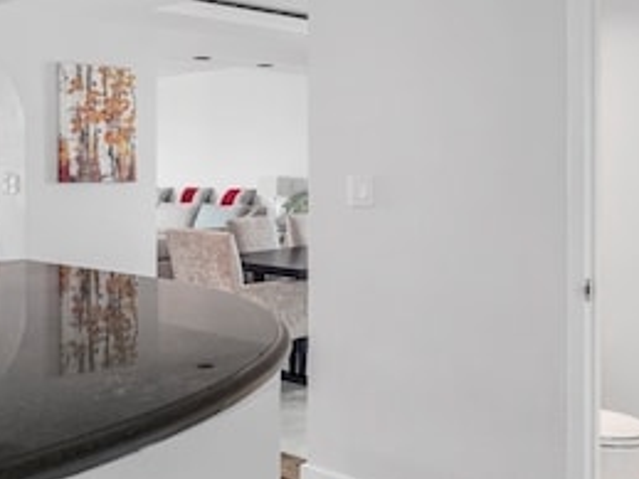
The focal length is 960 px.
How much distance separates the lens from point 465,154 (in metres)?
3.08

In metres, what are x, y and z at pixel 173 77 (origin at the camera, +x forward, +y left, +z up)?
(11.65, 1.77, 1.96)

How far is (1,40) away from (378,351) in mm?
3406

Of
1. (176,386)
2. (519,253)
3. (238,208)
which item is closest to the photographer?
(176,386)

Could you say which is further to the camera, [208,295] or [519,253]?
[519,253]

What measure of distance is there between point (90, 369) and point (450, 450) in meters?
2.11

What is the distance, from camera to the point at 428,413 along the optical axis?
3237 mm

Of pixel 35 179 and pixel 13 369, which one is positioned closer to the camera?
pixel 13 369

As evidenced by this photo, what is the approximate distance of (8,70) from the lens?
559 cm

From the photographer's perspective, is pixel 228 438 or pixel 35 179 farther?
pixel 35 179

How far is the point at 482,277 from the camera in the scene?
10.0ft

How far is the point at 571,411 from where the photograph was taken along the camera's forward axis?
2819mm

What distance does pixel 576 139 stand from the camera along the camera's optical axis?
2764 millimetres

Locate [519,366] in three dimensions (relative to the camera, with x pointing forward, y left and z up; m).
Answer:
(2.96, -0.61, -0.39)

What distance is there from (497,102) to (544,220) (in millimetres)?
400

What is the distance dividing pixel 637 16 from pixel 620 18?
7cm

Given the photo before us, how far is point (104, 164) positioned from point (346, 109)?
2870mm

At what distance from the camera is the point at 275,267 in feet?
17.3

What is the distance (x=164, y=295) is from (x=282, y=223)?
5830 millimetres

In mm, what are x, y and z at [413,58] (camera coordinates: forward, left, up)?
(3221, -312, 605)

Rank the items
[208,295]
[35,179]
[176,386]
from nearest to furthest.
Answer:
[176,386], [208,295], [35,179]

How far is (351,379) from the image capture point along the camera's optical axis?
138 inches

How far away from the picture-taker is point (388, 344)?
3.36m
